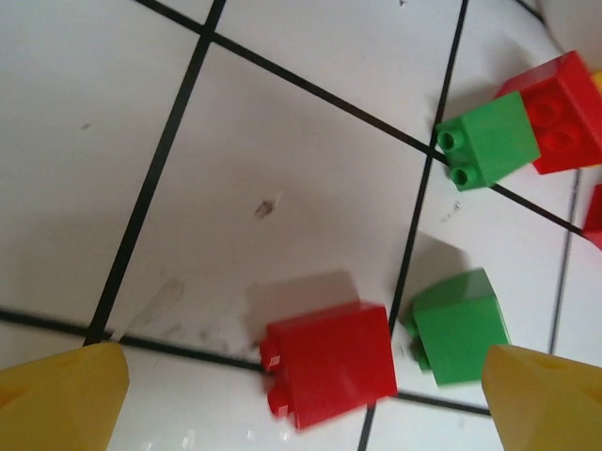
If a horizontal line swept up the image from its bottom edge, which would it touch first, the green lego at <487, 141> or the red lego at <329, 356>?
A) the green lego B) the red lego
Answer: B
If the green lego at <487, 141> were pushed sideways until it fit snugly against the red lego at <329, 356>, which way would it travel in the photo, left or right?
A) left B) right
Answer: A
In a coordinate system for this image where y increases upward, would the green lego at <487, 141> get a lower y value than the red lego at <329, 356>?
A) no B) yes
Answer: A
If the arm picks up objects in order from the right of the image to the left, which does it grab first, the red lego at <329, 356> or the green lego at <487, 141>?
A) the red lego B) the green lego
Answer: B
